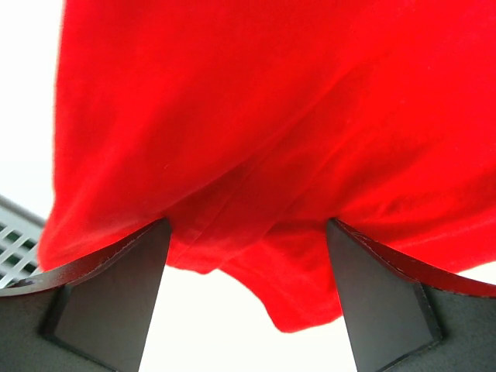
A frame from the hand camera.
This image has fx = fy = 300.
Q: teleop check: sideways distance from claw to the red cloth at (256, 116)?
A: 0.4 cm right
Q: From the tips of the fingers, how far forward along the approach axis is the red cloth at (256, 116)?
A: about 1.1 cm
